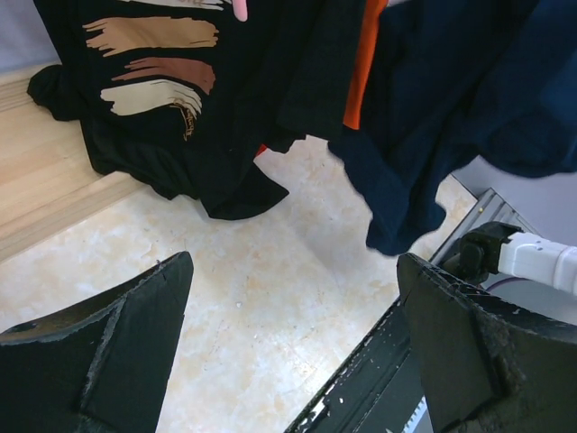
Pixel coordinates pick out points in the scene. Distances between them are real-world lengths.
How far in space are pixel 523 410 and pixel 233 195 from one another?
524 millimetres

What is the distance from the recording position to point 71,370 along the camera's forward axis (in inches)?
2.77

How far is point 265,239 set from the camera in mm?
581

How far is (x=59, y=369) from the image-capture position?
6.7cm

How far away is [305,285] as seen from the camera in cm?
56.5

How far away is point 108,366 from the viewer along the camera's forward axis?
0.084 metres

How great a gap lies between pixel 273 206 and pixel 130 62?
296 millimetres

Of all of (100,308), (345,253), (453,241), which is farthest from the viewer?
(453,241)

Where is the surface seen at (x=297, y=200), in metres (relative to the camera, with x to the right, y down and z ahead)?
(0.007, -0.030, 0.642)

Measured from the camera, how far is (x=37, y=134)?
0.533 meters

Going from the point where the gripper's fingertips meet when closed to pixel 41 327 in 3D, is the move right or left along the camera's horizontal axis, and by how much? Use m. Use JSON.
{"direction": "left", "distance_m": 0.054}

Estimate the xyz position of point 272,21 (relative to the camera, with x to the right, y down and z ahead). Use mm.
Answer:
(-21, -197, 352)

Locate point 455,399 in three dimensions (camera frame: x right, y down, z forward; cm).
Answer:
(4.4, 5.0, 9.5)

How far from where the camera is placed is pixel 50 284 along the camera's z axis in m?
0.447

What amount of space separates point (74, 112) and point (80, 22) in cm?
16.3

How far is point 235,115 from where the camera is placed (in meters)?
0.439

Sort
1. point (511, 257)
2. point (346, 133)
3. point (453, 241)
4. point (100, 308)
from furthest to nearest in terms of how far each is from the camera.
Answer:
point (453, 241), point (511, 257), point (346, 133), point (100, 308)

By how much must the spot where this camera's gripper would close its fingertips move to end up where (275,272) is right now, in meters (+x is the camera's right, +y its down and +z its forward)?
(-0.029, 0.069, 0.410)

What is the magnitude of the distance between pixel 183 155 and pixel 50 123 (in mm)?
226

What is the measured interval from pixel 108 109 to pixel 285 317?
1.315 ft

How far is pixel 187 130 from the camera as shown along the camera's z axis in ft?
1.708

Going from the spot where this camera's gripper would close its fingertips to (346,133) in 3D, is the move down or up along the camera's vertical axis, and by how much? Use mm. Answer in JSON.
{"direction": "up", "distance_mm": 112}

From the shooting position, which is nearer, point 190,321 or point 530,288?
point 190,321

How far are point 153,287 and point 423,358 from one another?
0.093 meters

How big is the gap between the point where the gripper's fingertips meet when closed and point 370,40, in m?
0.245

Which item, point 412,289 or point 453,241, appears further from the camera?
point 453,241
